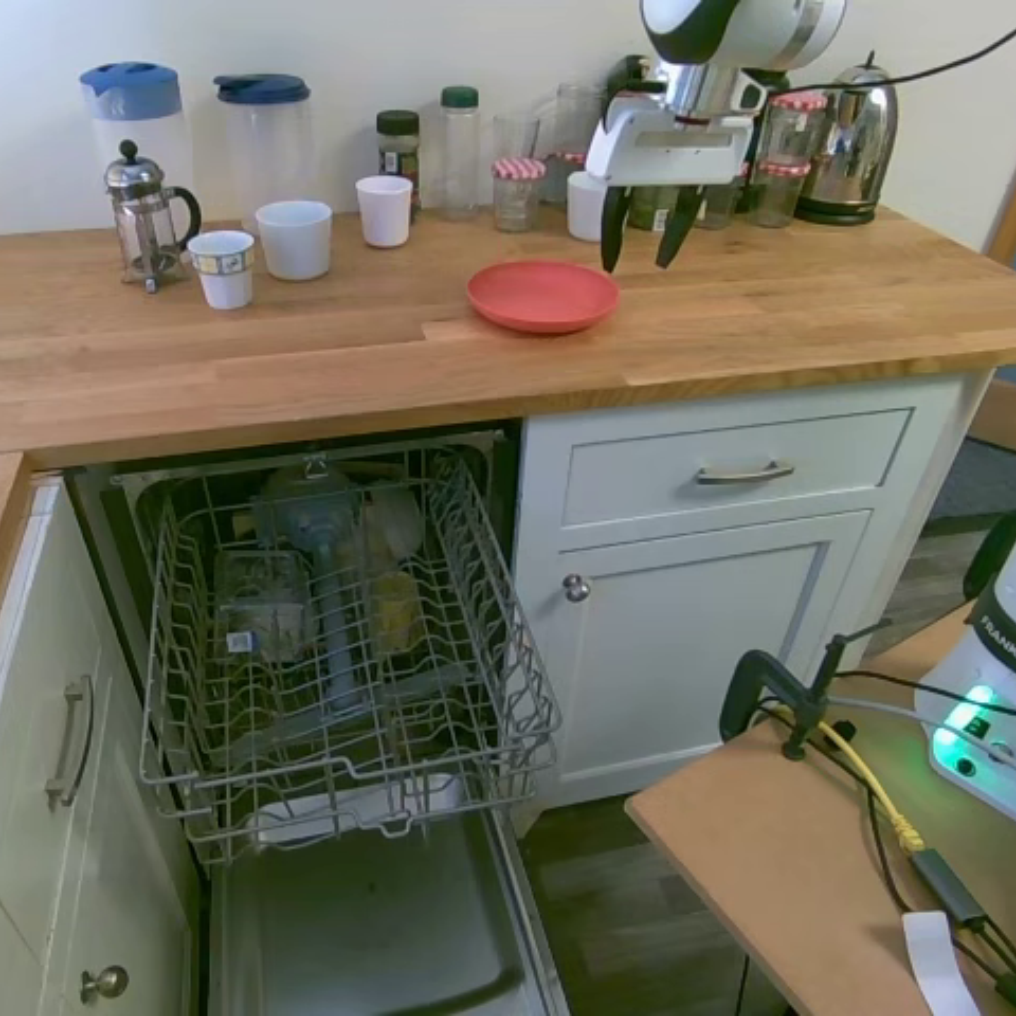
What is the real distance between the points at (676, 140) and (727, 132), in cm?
6.9
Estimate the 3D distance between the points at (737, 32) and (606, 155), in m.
0.17
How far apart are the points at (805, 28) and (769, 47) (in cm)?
3.0
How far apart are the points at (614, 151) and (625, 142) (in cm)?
1.3
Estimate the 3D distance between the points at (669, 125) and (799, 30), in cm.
15.4
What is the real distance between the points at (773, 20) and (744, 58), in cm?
3.5
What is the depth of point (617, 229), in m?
0.87
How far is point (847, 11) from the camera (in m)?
0.67
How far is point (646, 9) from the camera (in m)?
0.67
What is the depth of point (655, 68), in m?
0.79
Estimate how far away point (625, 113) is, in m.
0.78
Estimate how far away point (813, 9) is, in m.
0.66
